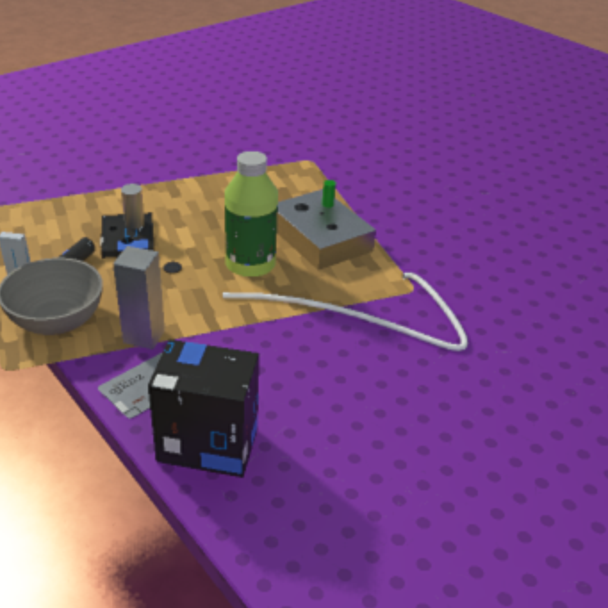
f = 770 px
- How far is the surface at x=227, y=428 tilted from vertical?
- 0°.
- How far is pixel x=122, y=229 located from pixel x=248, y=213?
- 184 mm.
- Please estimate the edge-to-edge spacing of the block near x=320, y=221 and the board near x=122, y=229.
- 139 mm.
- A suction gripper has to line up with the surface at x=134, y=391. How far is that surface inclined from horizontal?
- 0°.
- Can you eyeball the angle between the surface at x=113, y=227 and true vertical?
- 90°.
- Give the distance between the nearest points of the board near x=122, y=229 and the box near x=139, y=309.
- 126 mm.
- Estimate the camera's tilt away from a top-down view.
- 53°.
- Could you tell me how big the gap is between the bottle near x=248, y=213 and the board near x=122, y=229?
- 82 mm.
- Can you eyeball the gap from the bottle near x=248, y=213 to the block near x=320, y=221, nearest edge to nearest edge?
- 29 mm.
